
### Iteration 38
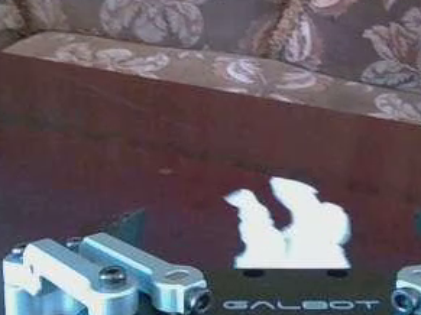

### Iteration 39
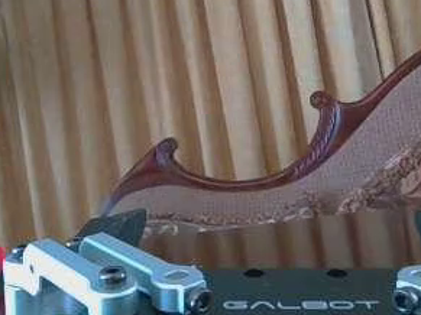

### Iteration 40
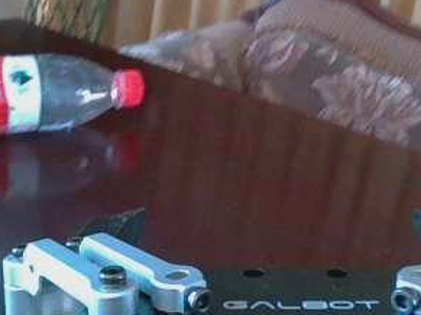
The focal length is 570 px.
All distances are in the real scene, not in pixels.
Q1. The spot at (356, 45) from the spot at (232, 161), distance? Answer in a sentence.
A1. The vector from the spot at (356, 45) to the spot at (232, 161) has a length of 124.0 centimeters.

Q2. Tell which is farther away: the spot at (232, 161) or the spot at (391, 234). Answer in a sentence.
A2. Comparing how far the spot at (232, 161) and the spot at (391, 234) are from the camera, the farther is the spot at (232, 161).

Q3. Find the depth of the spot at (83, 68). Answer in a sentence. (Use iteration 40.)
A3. Along the camera's viewing axis, the spot at (83, 68) is 47.8 centimeters out.

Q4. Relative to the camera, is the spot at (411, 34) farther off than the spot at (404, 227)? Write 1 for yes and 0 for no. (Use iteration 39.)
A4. 1

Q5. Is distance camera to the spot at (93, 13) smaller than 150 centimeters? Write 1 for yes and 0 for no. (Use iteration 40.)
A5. 0

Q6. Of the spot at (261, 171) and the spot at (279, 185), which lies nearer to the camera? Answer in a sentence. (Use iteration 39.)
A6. Checking the spot at (261, 171) against the spot at (279, 185), the one with less depth is the spot at (279, 185).

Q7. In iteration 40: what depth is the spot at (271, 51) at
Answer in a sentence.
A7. The spot at (271, 51) lies at roughly 155.6 centimeters from the camera.

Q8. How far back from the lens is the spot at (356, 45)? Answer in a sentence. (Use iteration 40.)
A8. The camera sees the spot at (356, 45) at a depth of 159.2 centimeters.

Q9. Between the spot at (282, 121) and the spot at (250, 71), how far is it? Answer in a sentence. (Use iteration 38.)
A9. A straight line from the spot at (250, 71) to the spot at (282, 121) would be 93.2 centimeters long.

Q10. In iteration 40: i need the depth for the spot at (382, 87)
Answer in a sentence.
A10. In camera coordinates, the spot at (382, 87) has a depth of 145.5 centimeters.

